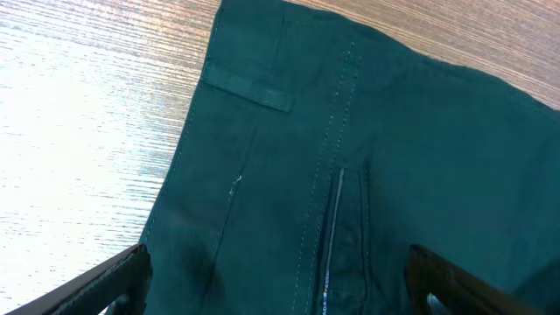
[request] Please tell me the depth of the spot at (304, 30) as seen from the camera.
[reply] ~19.3 cm
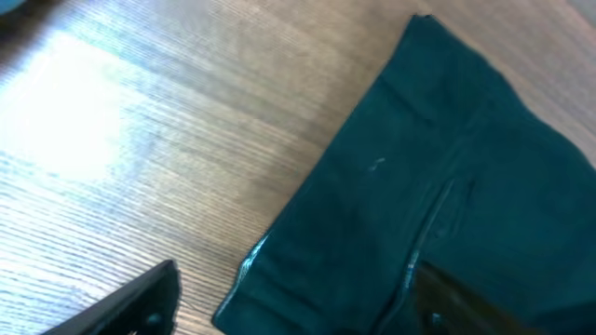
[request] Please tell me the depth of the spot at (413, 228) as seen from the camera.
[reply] ~21.5 cm
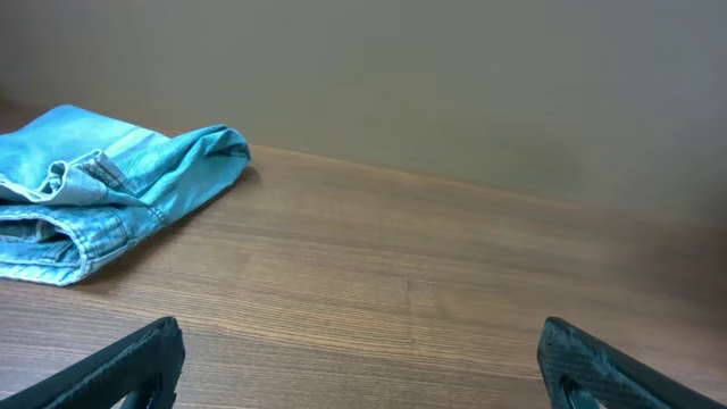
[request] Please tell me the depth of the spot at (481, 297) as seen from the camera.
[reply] ~38.7 cm
